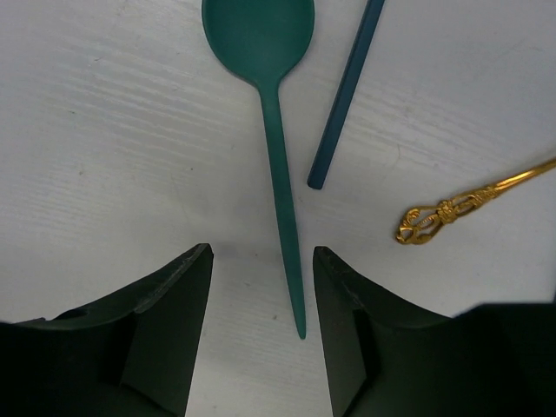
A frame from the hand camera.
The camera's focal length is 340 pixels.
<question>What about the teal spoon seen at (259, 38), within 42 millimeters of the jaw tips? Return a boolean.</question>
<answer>false</answer>
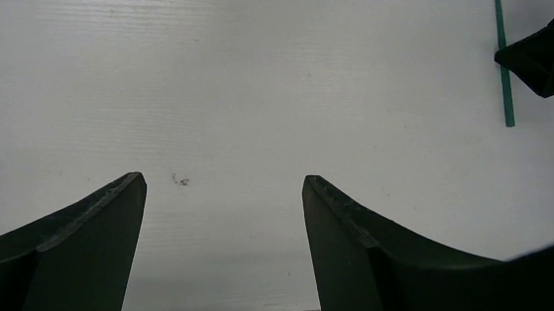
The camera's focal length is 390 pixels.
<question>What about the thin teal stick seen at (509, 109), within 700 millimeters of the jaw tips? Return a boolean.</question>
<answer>true</answer>
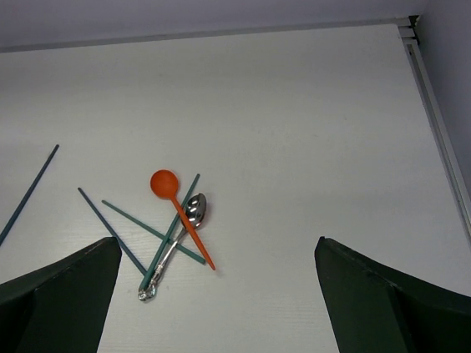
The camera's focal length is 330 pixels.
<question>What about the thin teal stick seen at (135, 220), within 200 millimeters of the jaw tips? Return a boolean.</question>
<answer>false</answer>
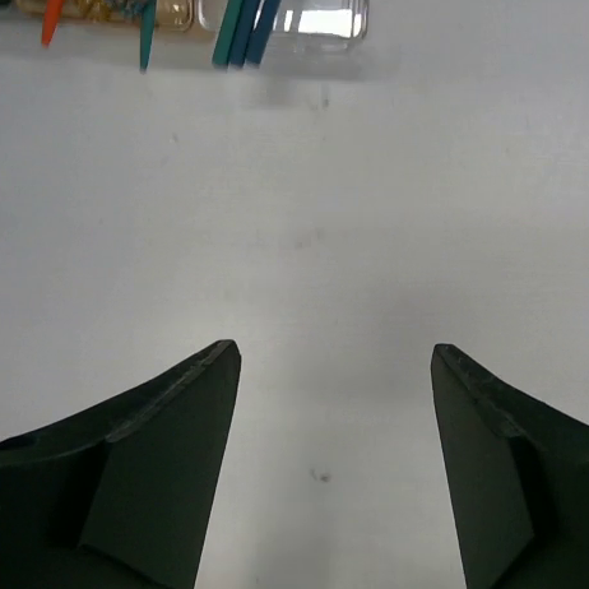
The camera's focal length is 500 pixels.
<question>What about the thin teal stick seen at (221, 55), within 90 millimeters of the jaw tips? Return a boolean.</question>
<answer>false</answer>
